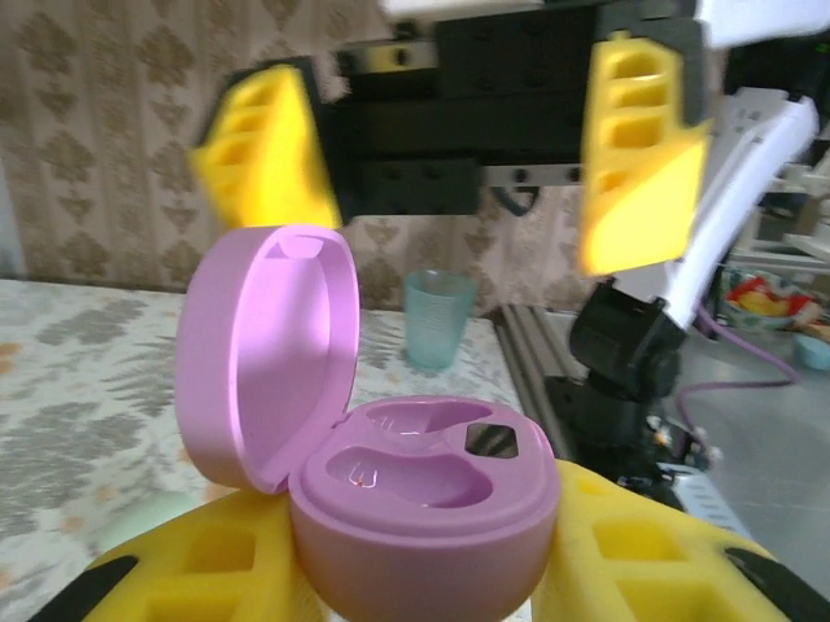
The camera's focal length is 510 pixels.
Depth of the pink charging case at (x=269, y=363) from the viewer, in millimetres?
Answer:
83 millimetres
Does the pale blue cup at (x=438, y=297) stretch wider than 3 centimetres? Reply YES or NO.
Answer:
YES
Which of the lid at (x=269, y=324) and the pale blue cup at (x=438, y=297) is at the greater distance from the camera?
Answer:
the pale blue cup
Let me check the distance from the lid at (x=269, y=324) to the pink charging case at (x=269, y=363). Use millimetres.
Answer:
6 millimetres
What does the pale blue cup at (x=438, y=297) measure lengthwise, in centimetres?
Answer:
11.1 centimetres
